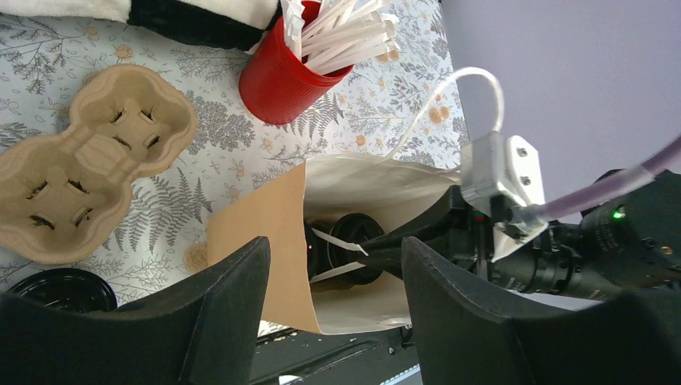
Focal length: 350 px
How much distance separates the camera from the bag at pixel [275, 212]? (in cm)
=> 25.0 cm.
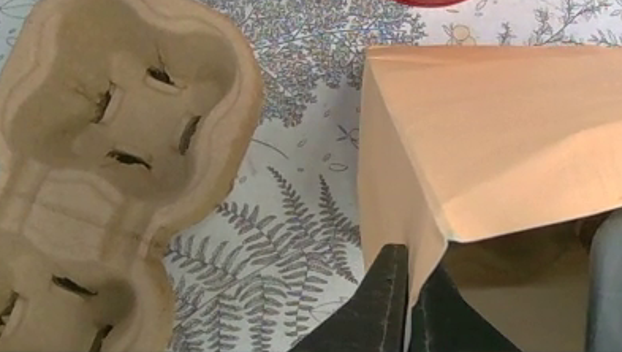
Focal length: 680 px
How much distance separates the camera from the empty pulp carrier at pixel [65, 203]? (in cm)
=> 30.5 cm.
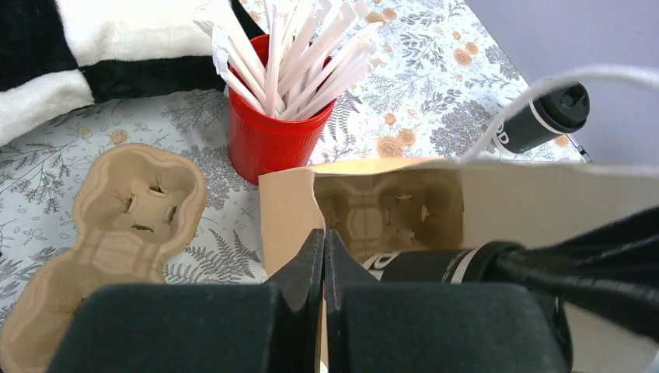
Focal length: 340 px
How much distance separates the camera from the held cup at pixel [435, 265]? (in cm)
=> 20.5 cm.
